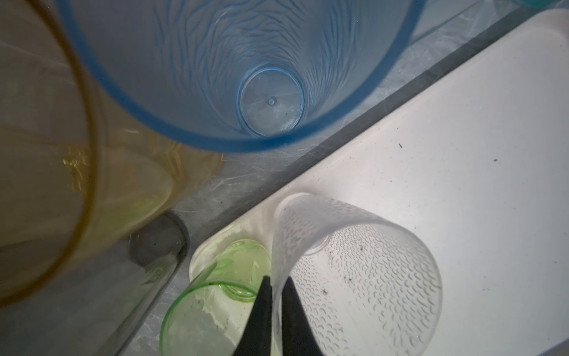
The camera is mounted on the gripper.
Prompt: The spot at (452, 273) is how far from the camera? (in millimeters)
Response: Approx. 185 mm

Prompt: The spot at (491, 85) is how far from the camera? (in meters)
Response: Approx. 0.168 m

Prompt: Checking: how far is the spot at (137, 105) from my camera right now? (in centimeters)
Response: Approx. 4.5 cm

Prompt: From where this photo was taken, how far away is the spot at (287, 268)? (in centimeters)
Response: Approx. 8.3 cm

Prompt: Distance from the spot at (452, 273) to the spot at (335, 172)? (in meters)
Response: Approx. 0.141 m

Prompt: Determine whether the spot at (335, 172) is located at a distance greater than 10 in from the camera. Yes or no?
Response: No

